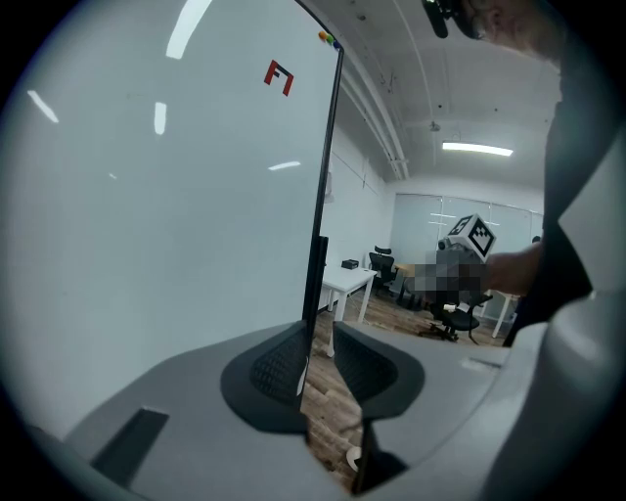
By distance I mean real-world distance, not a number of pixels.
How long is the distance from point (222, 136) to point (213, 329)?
23.3 cm

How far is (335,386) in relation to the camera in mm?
945

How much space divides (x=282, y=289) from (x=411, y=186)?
3.96 m

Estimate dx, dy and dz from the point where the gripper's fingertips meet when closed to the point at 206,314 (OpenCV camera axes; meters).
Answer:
(-0.139, 0.025, 0.038)

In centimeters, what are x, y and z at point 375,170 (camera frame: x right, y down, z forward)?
(124.5, -163.6, 270.4)

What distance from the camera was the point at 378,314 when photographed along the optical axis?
85.29 inches

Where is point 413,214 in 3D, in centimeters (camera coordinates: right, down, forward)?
(228.3, -81.9, 300.4)

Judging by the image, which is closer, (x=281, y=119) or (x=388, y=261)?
(x=281, y=119)

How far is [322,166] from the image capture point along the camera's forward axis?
0.26m

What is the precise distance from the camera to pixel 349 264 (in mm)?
1814

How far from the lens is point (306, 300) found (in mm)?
303

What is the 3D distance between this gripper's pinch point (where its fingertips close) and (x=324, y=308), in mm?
2206

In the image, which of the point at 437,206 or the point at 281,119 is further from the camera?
the point at 437,206

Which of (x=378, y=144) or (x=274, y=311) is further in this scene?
(x=378, y=144)

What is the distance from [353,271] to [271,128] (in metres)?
1.68

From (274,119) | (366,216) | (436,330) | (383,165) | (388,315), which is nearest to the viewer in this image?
(274,119)

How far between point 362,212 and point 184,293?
2.64 m

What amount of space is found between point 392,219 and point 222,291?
3.79 meters

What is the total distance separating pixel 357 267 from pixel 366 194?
55.32 inches

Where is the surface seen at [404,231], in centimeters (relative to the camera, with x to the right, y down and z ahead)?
(209.7, -43.6, 312.7)

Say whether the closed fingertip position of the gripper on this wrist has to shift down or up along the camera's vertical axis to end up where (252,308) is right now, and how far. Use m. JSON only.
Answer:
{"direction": "down", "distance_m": 0.034}

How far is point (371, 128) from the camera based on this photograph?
168.8cm

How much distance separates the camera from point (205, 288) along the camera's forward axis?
0.476 ft

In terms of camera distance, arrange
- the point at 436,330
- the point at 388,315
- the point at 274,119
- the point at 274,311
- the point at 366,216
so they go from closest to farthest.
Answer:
the point at 274,119
the point at 274,311
the point at 436,330
the point at 388,315
the point at 366,216

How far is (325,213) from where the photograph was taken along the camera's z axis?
1.73m

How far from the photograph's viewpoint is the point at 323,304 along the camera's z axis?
2.10 metres

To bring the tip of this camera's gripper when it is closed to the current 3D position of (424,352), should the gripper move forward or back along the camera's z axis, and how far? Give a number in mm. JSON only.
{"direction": "back", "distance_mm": 62}
